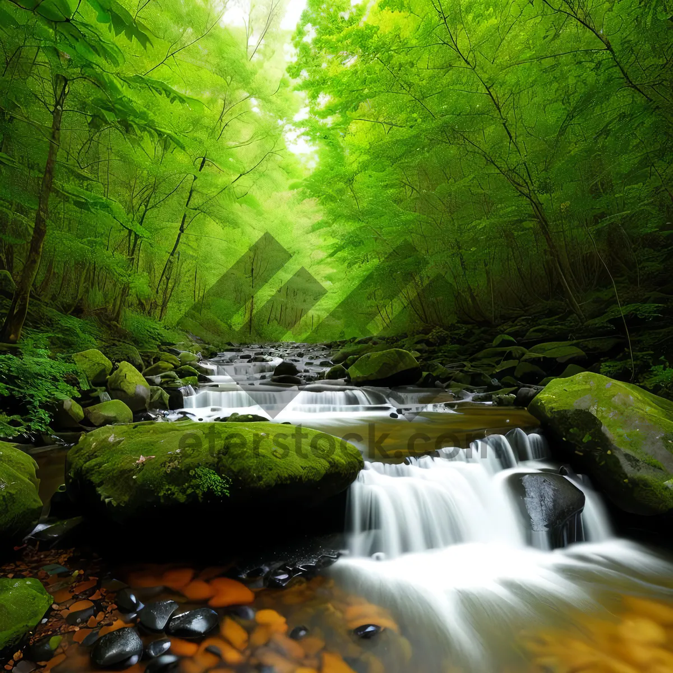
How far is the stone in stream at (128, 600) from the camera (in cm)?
213.5
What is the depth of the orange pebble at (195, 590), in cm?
233.8
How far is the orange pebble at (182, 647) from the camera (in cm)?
190.6
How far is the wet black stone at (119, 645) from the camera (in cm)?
181.2
